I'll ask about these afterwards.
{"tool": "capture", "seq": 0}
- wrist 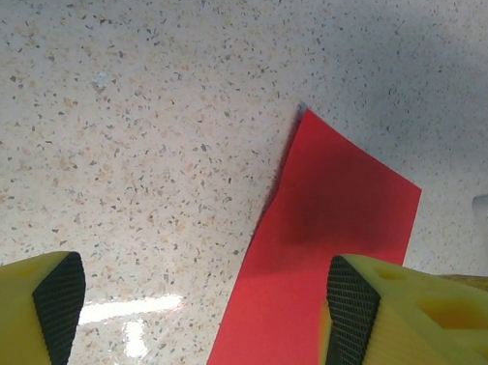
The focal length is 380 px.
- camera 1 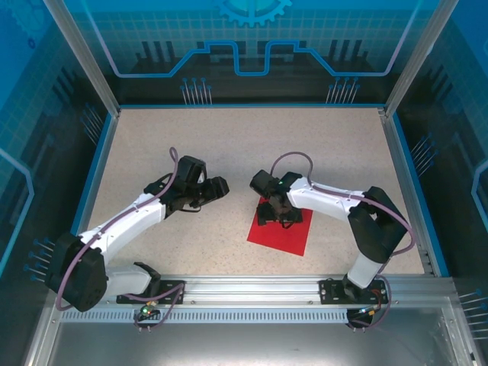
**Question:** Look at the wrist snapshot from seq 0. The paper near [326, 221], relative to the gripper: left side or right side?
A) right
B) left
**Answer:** A

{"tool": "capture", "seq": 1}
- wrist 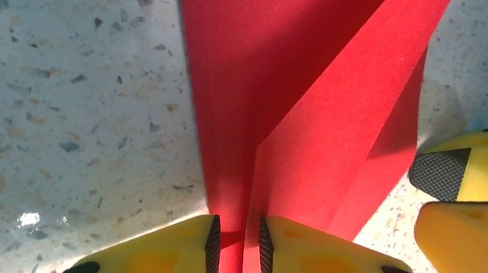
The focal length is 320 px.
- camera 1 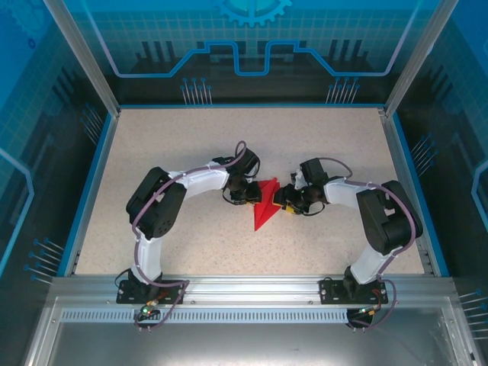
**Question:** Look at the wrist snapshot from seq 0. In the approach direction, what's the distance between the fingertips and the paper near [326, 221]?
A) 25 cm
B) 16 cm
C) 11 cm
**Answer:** B

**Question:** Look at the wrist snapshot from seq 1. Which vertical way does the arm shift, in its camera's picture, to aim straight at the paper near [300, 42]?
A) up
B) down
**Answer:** A

